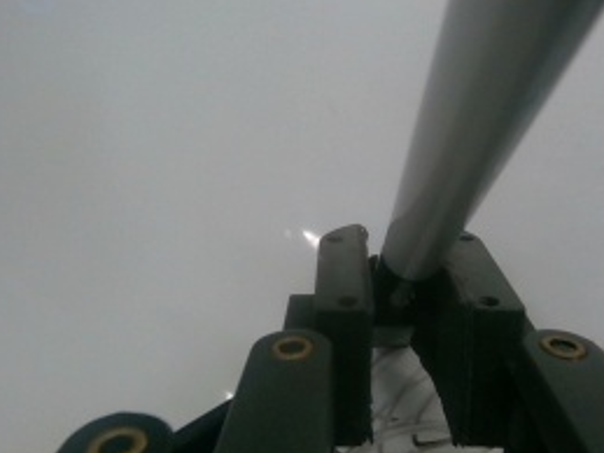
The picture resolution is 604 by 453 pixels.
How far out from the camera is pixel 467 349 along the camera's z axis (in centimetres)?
7.3

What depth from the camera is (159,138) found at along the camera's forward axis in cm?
17.9

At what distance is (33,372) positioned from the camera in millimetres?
169

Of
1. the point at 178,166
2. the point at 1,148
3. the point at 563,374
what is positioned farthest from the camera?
the point at 1,148

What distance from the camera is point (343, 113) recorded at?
15.0cm

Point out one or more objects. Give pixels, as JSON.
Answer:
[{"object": "grey cylindrical marker", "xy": [488, 113]}]

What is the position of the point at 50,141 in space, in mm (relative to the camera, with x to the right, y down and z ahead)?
(-96, -32, 205)

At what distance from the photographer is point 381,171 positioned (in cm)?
13.8

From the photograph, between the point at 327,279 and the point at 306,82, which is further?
the point at 306,82

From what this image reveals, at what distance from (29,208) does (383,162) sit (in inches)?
5.35

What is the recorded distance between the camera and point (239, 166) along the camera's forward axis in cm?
16.0

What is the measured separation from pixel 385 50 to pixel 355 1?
0.080 ft

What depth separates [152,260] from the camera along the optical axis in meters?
0.162

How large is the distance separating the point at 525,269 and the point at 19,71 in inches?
8.76

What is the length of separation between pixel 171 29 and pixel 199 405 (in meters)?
0.137

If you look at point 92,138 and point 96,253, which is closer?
point 96,253

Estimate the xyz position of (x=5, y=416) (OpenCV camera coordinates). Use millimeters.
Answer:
(-93, 60, 167)

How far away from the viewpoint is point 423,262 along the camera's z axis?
0.277ft
